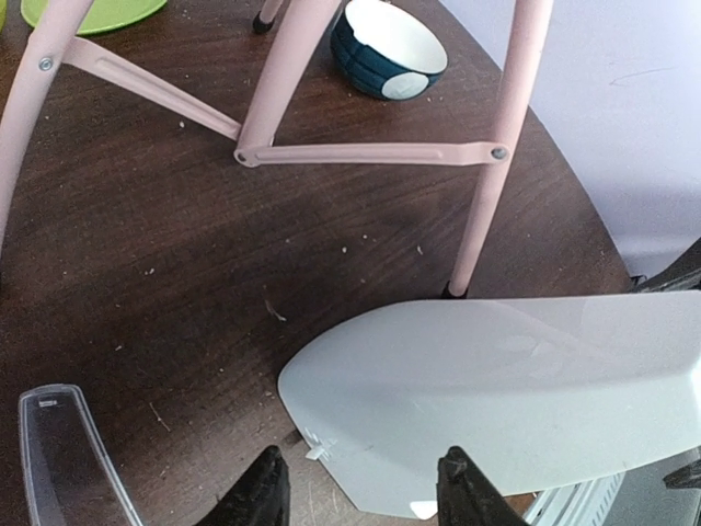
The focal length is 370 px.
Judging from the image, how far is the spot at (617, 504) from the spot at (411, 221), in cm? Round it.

about 42 cm

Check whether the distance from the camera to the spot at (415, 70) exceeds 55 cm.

no

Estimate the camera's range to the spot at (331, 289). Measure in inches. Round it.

about 10 in

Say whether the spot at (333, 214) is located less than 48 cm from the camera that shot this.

yes

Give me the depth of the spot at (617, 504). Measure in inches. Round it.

about 12 in

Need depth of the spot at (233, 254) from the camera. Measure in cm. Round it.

about 22 cm

